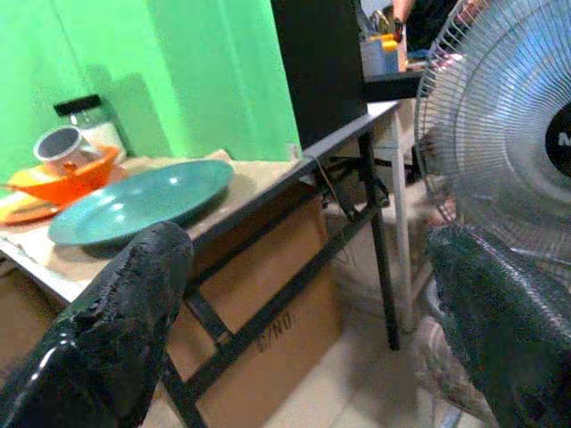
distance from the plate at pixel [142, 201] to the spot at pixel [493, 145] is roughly 0.462 m
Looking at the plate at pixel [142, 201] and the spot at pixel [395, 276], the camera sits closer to the plate at pixel [142, 201].
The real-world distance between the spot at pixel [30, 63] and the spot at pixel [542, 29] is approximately 0.946 m.
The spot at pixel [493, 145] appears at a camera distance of 0.428 m.
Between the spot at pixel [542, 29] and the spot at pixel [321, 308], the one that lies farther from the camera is the spot at pixel [321, 308].
